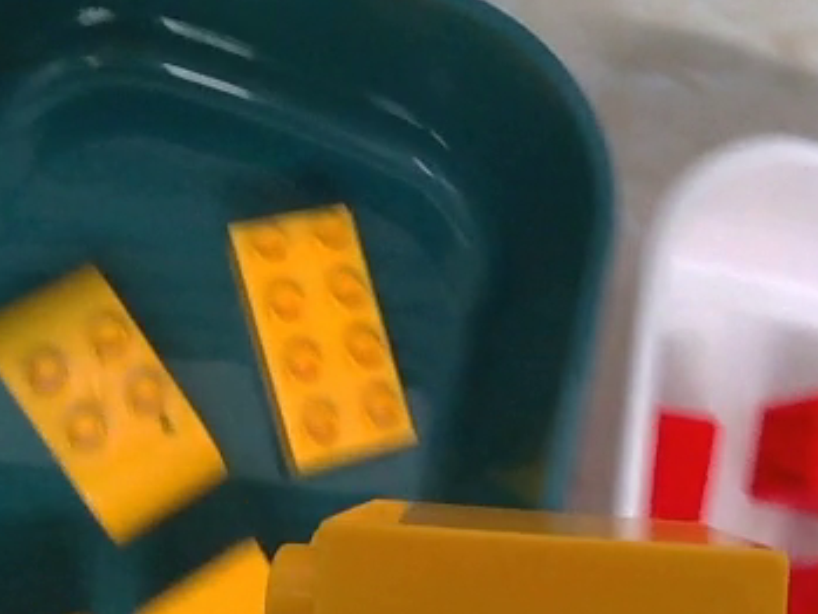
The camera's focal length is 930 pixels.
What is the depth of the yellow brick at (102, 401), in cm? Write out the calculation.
Real size: about 6.2 cm
Opposite edges: (31, 296), (175, 507)
Size in pixels = sqrt((175 - 31)^2 + (507 - 296)^2) = 255 px
Distance from the camera = focal length * real size / size in pixels = 930 * 6.2 / 255 = 22.6 cm
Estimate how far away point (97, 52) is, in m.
0.241
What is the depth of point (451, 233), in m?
0.272
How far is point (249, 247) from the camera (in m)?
0.234
